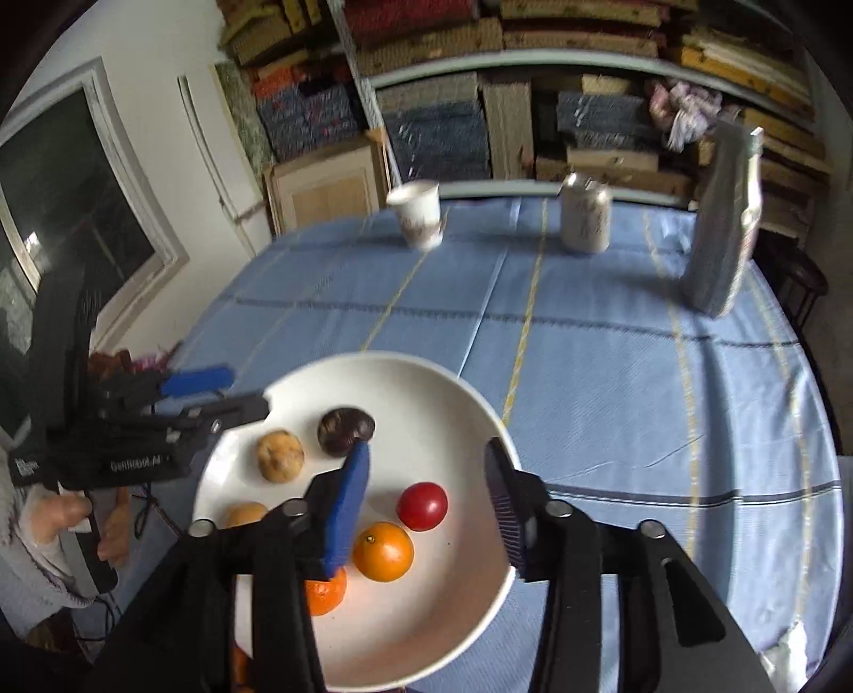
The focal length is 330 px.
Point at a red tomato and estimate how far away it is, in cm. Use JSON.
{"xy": [423, 505], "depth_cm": 18.2}
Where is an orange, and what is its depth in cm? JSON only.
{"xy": [384, 550], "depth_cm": 16.1}
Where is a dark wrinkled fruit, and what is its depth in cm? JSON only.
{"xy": [347, 430], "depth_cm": 23.9}
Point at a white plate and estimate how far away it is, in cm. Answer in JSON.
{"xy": [384, 368], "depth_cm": 27.0}
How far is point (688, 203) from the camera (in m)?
0.84
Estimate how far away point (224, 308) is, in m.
0.48
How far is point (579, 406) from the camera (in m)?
0.24
